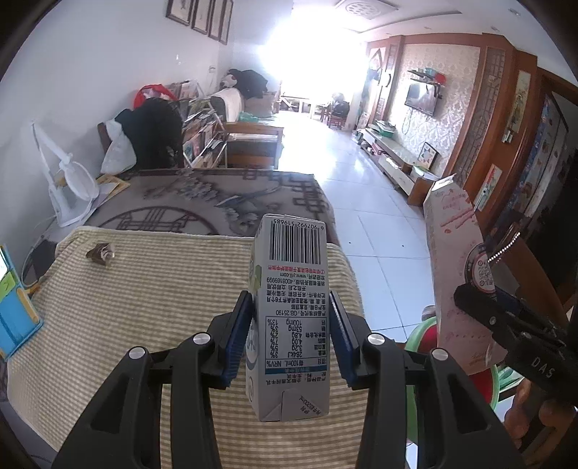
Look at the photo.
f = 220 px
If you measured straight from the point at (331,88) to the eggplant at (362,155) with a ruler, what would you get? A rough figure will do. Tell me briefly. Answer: This photo doesn't show any eggplant.
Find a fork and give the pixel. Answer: I don't see the fork anywhere in the frame.
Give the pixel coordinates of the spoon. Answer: No spoon in view, so I can't say.
